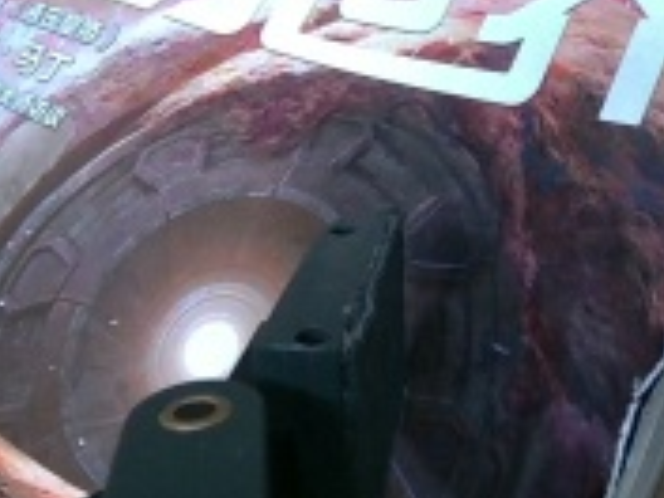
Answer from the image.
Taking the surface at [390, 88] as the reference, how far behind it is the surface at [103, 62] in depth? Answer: 42 millimeters.
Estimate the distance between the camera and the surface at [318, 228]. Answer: 111 millimeters.
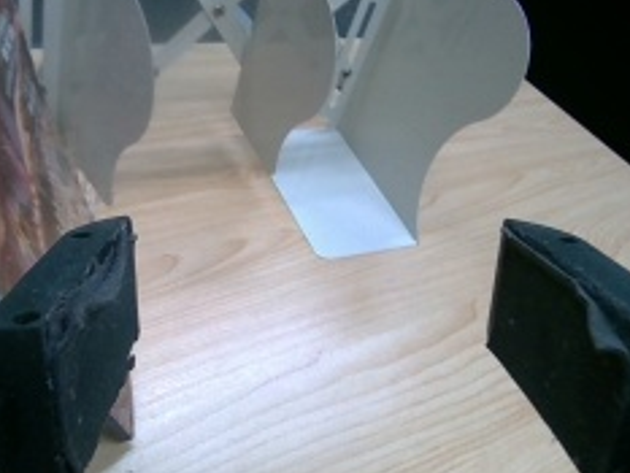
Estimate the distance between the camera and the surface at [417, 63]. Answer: 417 millimeters.
